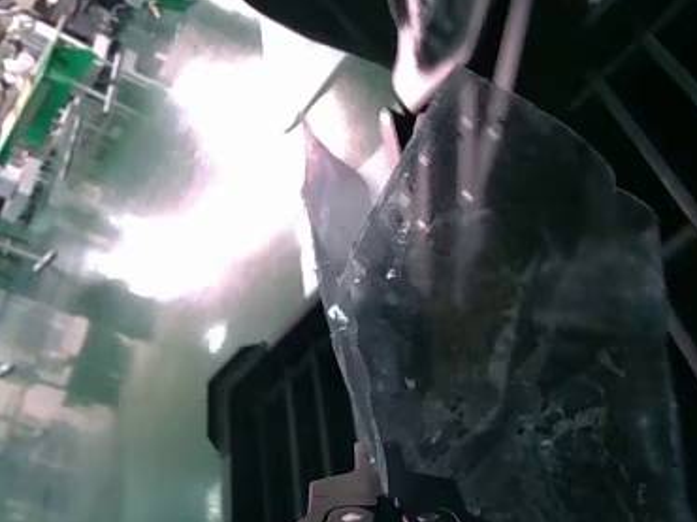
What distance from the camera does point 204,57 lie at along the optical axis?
4.736 metres

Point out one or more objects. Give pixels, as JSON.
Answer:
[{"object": "bag", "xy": [518, 311]}]

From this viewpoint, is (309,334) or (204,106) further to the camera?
(204,106)

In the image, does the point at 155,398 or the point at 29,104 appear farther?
the point at 29,104

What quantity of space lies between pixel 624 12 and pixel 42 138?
23.203 ft

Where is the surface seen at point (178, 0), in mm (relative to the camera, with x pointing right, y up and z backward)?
(-682, 1039, -2854)

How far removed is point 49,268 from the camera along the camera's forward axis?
5.985 m

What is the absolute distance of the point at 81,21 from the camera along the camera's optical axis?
7.009 metres

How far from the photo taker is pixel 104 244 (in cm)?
495.1

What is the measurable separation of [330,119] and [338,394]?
0.591 m

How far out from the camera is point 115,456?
11.210 feet

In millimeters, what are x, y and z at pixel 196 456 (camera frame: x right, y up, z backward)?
(-566, -724, -2808)

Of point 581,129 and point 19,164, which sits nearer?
point 581,129

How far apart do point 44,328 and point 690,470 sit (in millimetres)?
5542

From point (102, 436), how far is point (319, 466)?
3359 millimetres

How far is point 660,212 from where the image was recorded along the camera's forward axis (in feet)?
1.353

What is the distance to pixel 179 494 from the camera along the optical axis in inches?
110.24

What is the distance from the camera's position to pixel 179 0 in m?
2.856
